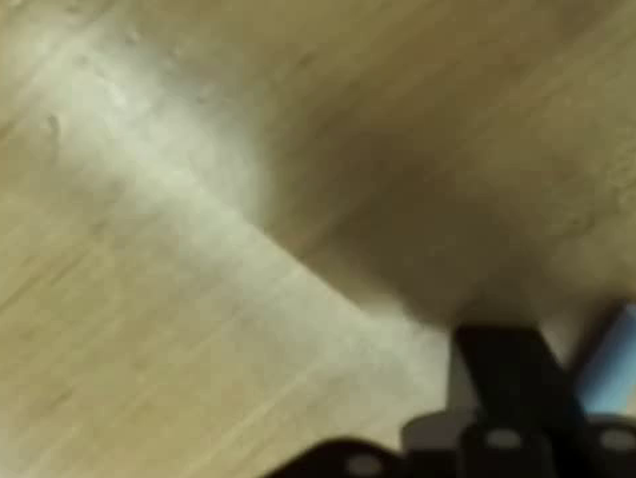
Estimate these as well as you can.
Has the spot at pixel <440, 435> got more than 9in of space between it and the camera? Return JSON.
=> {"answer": false}
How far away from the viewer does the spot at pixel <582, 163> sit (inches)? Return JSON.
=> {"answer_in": 6.0}
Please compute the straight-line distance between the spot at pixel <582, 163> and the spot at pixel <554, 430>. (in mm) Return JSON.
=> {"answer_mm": 44}
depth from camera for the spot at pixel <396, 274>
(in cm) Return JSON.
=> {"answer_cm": 16.2}
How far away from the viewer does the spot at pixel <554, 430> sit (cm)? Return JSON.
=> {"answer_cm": 13.1}
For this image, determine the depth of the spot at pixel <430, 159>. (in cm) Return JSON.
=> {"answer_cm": 15.4}
